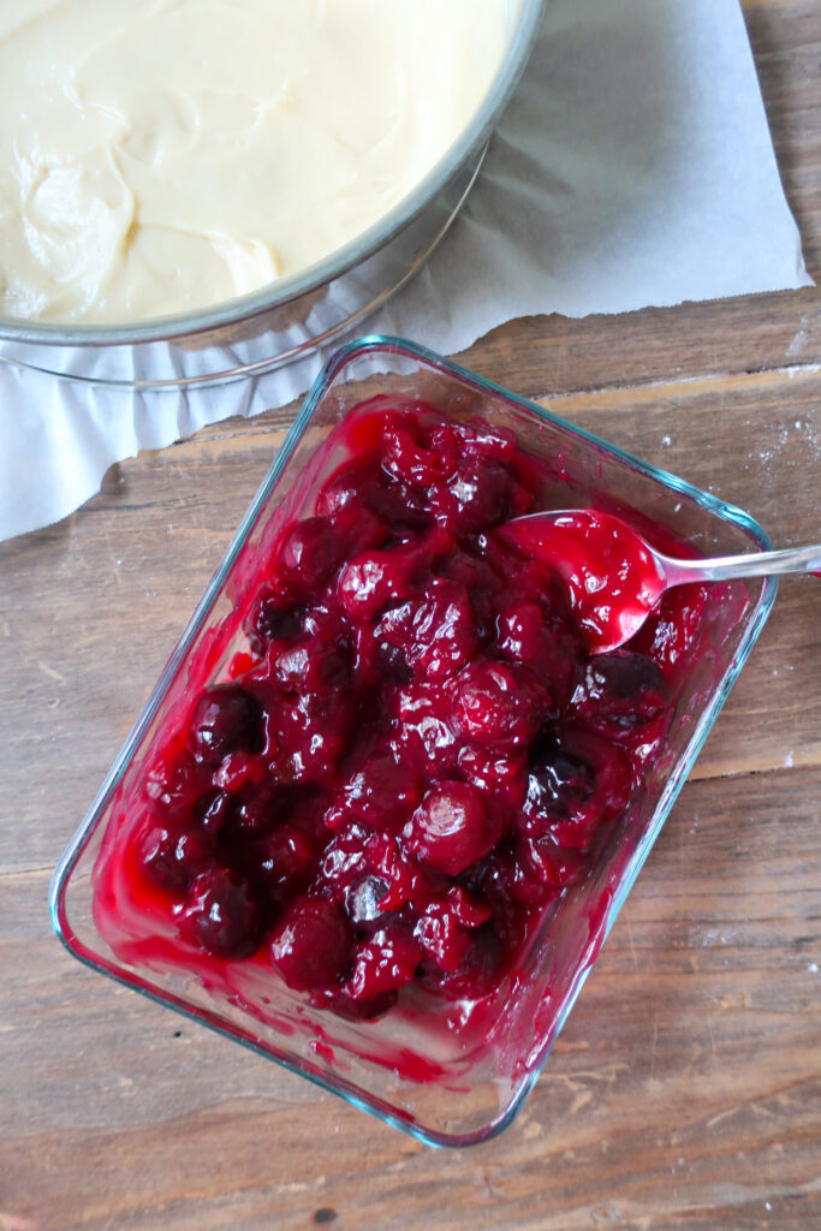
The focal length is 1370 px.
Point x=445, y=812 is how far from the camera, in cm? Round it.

33 centimeters or so.

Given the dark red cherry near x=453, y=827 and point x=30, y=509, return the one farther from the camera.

Point x=30, y=509 is deeper.

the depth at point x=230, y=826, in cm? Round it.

Depth: 35 centimeters.

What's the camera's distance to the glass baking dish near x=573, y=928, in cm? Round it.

About 37 centimeters.

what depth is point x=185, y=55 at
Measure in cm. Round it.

About 41 centimeters from the camera.

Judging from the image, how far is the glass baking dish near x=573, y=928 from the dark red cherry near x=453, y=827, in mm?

Around 61 millimeters, point to point.

